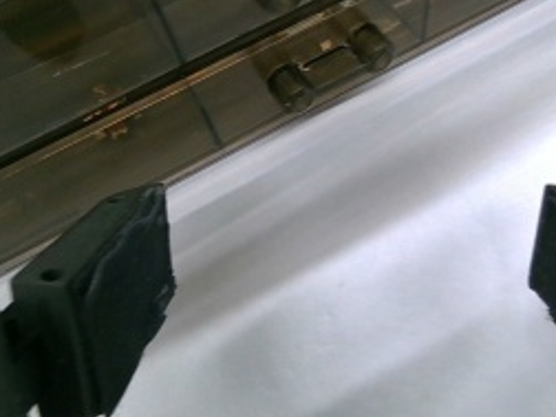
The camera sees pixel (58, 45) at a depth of 96 mm.
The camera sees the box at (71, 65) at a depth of 100 mm.
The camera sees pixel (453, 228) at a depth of 123 mm.
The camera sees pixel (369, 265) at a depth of 122 mm.
